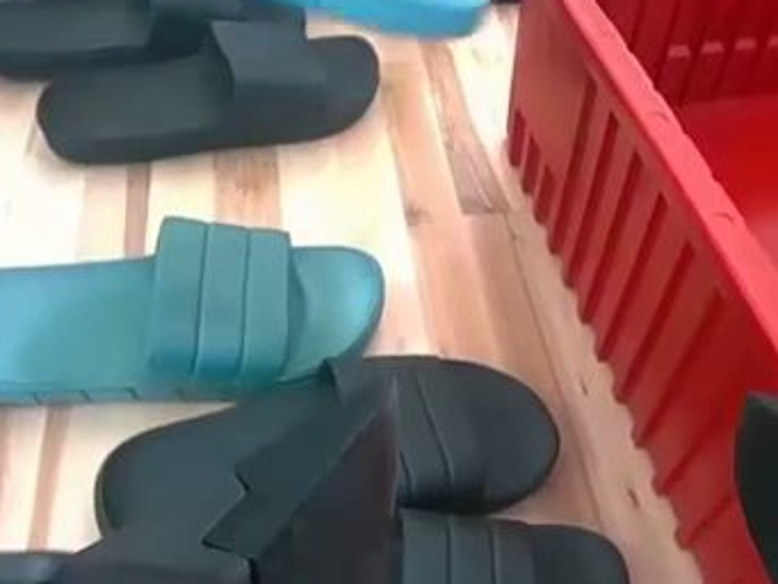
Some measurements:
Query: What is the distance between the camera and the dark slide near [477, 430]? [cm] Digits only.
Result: 41.7
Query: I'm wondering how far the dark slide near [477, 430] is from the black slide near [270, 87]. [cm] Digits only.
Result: 29.7
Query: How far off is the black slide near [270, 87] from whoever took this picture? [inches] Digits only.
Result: 21.2
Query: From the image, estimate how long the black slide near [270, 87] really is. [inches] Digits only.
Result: 10.0
